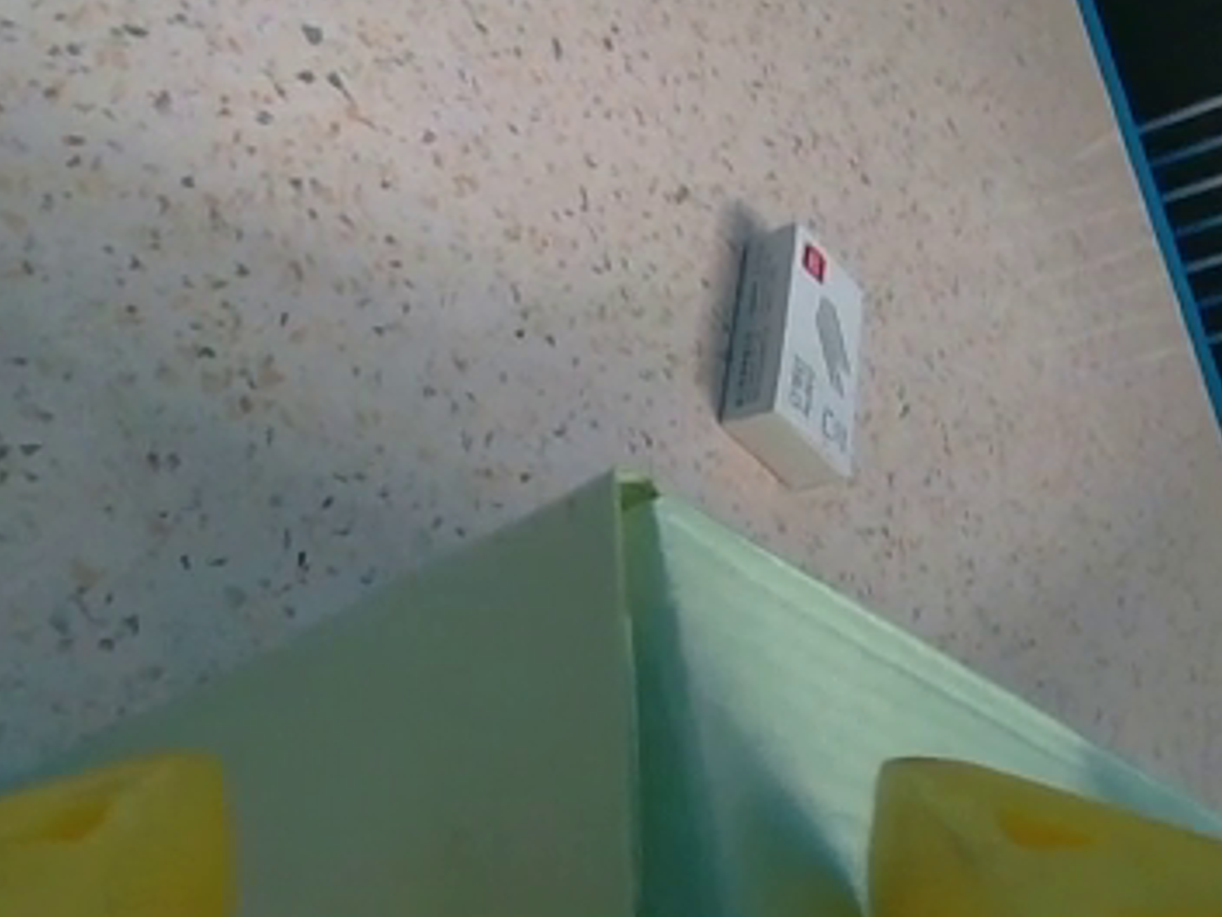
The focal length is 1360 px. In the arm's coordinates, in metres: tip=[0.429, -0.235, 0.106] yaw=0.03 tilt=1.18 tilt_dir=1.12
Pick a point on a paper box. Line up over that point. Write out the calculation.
Paper box: at (459, 852)
Spot straight below the gripper: (545, 824)
Gap right in the picture: about 0.000 m
Gap up in the picture: about -0.002 m
Picture right, in the arm's axes = (cos(yaw), sin(yaw)) = (cos(0.03), sin(0.03)) = (1.000, 0.030)
Picture up, in the arm's axes = (-sin(yaw), cos(yaw)) = (-0.030, 1.000)
Move = gap right * picture right + gap up * picture up = 0.000 * (1.000, 0.030) + (-0.002) * (-0.030, 1.000) = (0.000, -0.002) m
Goal = tip + move = (0.429, -0.235) + (0.000, -0.002) = (0.429, -0.237) m
Length of the move = sqrt(0.000^2 + (-0.002)^2) = 0.002 m
Lined up to begin with (within 0.02 m)? 0.002 < 0.02, so yes
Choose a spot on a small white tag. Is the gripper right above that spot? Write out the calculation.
Small white tag: at (796, 349)
Spot straight below the gripper: (545, 824)
Gap right in the picture: about 0.165 m
Gap up in the picture: about 0.125 m
Picture right, in the arm's axes = (cos(yaw), sin(yaw)) = (cos(0.03), sin(0.03)) = (1.000, 0.030)
Picture up, in the arm's axes = (-sin(yaw), cos(yaw)) = (-0.030, 1.000)
Move = gap right * picture right + gap up * picture up = 0.165 * (1.000, 0.030) + 0.125 * (-0.030, 1.000) = (0.161, 0.130) m
Goal = tip + move = (0.429, -0.235) + (0.161, 0.130) = (0.590, -0.105) m
Length of the move = sqrt(0.161^2 + 0.130^2) = 0.207 m
Lined up (within 0.02 m)? 0.207 >= 0.02, so no
